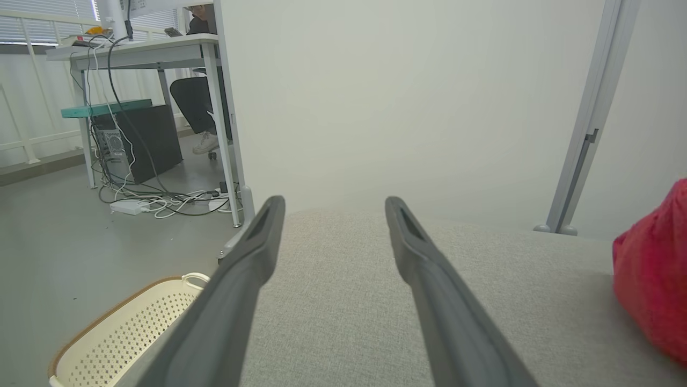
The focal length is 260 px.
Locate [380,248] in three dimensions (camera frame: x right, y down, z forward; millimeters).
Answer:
(55, 97, 402)

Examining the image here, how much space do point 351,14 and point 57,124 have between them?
105.47 inches

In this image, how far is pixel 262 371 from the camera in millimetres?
234

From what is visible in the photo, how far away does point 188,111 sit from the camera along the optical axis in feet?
6.018

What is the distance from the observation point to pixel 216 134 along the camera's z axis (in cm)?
192.2

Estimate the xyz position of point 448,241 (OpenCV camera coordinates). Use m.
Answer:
(0.166, 0.090, 0.417)

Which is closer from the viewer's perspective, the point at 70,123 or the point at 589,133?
the point at 589,133

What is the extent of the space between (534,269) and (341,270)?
10.09 inches

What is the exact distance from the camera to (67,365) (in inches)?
17.24

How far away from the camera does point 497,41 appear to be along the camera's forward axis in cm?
58.9

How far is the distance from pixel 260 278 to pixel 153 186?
6.276 ft

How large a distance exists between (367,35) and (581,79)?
19.84 inches

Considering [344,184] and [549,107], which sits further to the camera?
[344,184]

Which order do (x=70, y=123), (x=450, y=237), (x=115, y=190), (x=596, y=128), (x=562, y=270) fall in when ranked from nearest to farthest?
1. (x=562, y=270)
2. (x=450, y=237)
3. (x=596, y=128)
4. (x=115, y=190)
5. (x=70, y=123)

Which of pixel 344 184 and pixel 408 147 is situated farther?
pixel 344 184

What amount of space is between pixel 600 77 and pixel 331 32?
2.095 feet

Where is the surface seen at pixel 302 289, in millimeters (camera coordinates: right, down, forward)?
(-52, 131, 324)

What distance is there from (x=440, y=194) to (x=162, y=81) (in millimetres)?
2053

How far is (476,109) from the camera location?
2.134 ft

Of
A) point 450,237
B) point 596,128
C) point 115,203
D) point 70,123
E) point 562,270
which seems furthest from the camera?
point 70,123

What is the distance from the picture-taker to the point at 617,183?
616 mm

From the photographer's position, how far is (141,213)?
1280 millimetres

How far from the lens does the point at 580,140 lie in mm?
605
